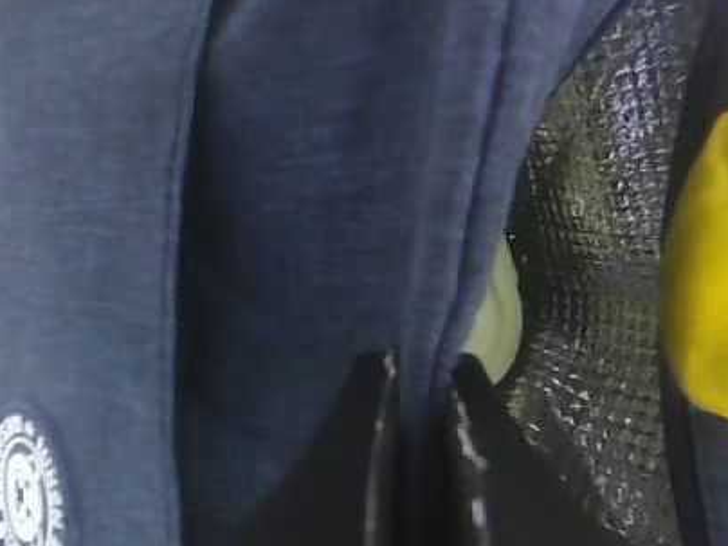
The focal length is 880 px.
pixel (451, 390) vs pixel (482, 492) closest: pixel (482, 492)
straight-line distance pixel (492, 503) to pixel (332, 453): 0.02 meters
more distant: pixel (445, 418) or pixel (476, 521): pixel (445, 418)
